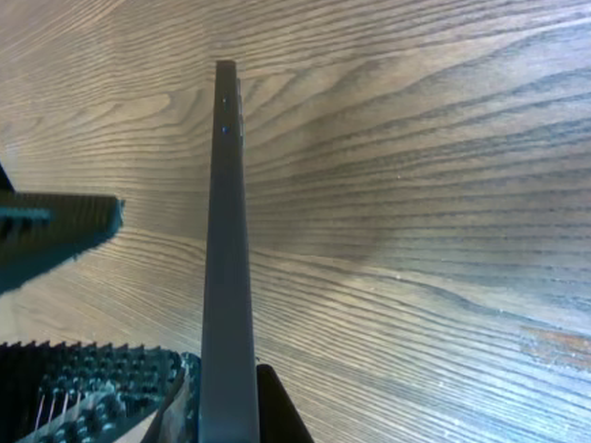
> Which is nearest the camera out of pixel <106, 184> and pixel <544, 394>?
Pixel <544, 394>.
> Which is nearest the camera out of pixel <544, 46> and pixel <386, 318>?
Pixel <544, 46>.
